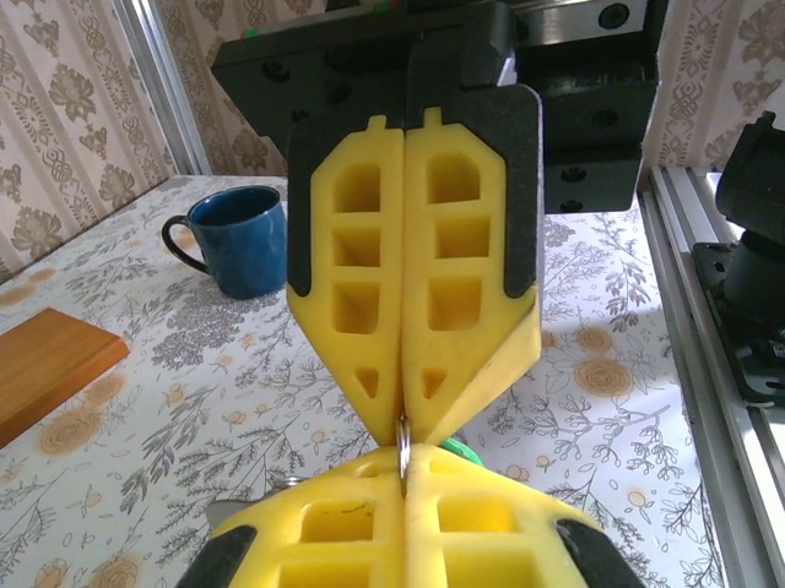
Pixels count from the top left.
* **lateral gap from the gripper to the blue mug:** Left by 0.143 m.
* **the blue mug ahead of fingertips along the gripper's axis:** 0.337 m.
